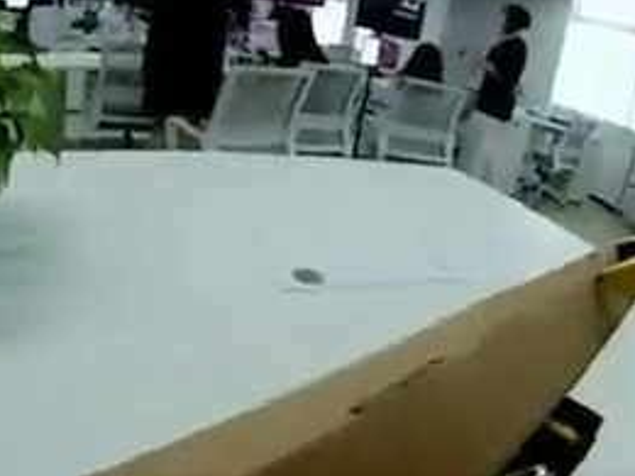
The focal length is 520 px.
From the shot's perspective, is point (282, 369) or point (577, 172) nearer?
point (282, 369)

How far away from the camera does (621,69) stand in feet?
15.764

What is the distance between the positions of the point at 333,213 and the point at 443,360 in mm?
739

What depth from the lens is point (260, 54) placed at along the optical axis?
3.286 meters

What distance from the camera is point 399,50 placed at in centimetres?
409.8

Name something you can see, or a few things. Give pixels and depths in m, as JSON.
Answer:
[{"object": "brown cardboard shoe box lid", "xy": [365, 445], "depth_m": 0.105}]

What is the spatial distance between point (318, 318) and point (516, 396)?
0.411m

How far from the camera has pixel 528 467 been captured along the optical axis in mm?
272

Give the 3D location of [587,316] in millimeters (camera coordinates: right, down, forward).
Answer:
(130, 35, 222)

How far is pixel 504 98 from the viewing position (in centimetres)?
349.4

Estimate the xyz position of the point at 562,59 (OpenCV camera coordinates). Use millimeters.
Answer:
(2963, -2213, 5519)

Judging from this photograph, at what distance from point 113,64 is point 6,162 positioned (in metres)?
2.661

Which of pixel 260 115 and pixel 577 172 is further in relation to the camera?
pixel 577 172

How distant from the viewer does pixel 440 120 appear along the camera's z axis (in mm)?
3244

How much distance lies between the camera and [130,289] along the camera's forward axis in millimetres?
535

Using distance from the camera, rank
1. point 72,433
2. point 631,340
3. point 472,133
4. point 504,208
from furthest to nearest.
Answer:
point 472,133
point 504,208
point 631,340
point 72,433

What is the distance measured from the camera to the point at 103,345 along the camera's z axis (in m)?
0.437

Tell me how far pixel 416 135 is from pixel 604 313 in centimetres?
313.5
